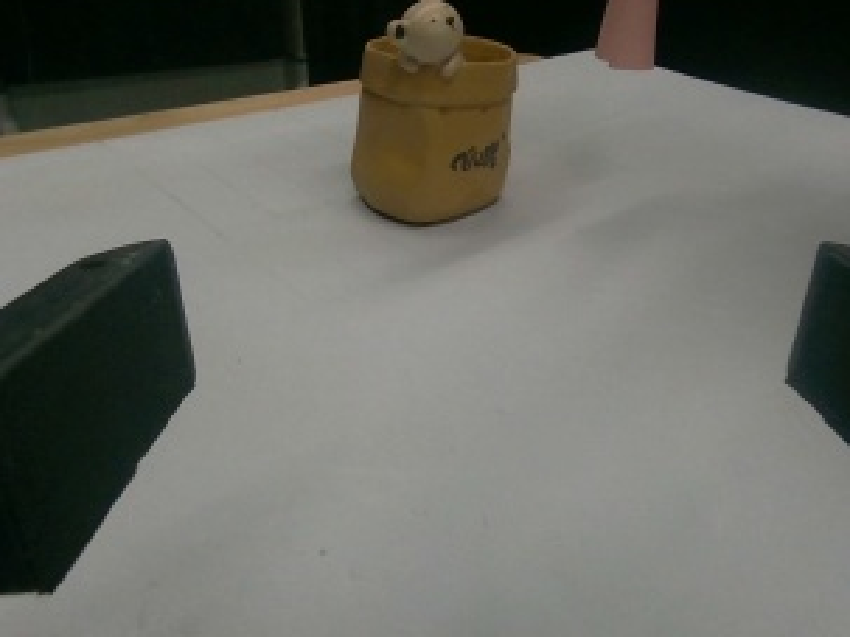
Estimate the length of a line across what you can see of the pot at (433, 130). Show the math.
Actual size ~ 7.6 cm
Edges: (357, 123), (508, 136)
Size in the image = sqrt((508 - 357)**2 + (136 - 123)**2) = 152 px
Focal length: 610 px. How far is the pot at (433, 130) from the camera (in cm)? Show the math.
Distance from the camera = focal length * actual size / size in the image = 610 * 7.6 / 152 = 30.5 cm
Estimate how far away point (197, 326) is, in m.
0.23
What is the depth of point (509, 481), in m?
0.18
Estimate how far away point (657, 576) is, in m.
0.16
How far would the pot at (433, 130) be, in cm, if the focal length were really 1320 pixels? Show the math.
Distance from the camera = focal length * actual size / size in the image = 1320 * 7.6 / 152 = 66.0 cm
